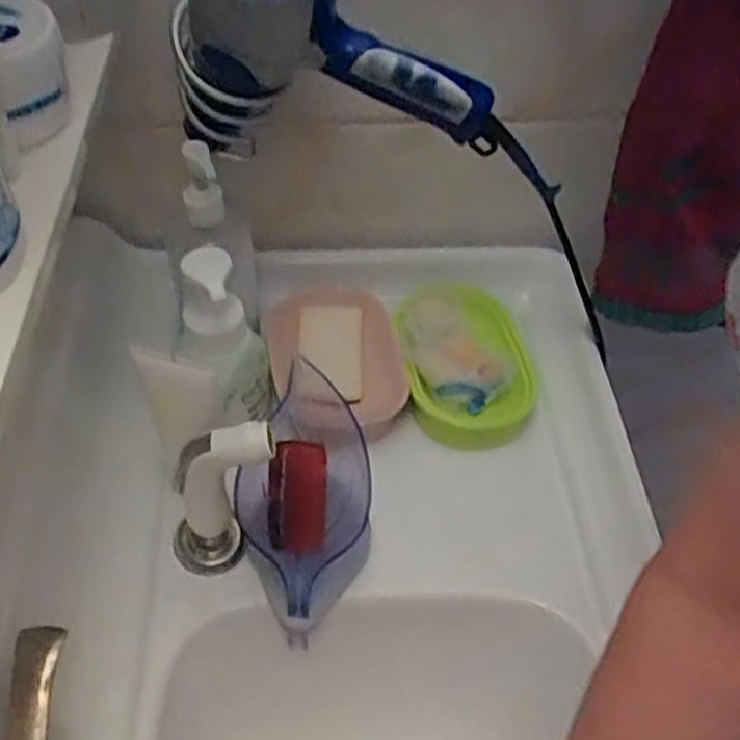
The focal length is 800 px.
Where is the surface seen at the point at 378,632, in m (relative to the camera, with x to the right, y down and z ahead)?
(0.006, 0.192, 0.595)

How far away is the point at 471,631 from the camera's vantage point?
603mm

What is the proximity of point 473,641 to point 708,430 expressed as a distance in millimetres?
523

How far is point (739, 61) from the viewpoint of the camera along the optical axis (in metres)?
0.515

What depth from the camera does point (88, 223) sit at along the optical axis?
2.256 ft

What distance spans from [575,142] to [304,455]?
0.385 m

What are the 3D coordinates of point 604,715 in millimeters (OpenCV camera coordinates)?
(120, 177, 421)

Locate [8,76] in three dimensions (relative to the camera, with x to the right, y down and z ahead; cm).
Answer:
(-16.9, -13.8, 36.6)

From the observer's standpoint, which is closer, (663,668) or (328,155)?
(663,668)

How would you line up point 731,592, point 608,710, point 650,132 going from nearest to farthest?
1. point 731,592
2. point 608,710
3. point 650,132

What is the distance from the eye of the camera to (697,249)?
0.598m

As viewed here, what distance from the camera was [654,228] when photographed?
0.584 meters

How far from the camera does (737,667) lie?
37.6 centimetres

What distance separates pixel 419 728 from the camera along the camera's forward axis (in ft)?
1.966

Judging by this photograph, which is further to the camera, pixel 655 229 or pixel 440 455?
pixel 440 455

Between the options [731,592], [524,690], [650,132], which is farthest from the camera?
[524,690]

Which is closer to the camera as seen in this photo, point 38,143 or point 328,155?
point 38,143

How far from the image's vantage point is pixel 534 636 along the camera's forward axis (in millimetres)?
601

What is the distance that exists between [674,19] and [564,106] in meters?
0.187

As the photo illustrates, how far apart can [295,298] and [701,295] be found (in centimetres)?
34.1

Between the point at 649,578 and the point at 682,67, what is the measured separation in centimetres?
31.8

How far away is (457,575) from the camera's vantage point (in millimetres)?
601

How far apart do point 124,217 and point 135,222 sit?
17 millimetres
